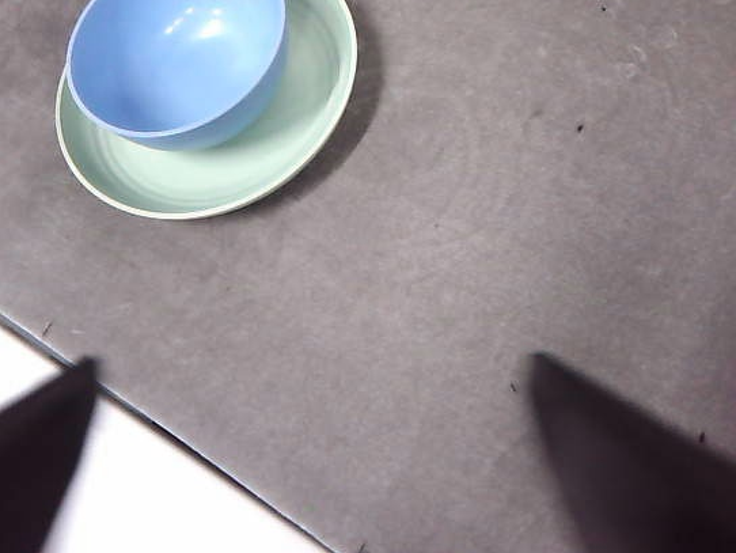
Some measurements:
If you kept only the pixel columns with index above width / 2, would the part of the green plate at column 147, row 181 still be visible?
[1] no
[2] yes
1
Would cropping away the right half of this picture keep the blue bowl at column 177, row 45 in view?
[1] no
[2] yes
2
The blue bowl at column 177, row 45 should sit in the middle of the final image. Trimming is not allowed, only adding canvas: which side, left or right?
[1] right
[2] left
2
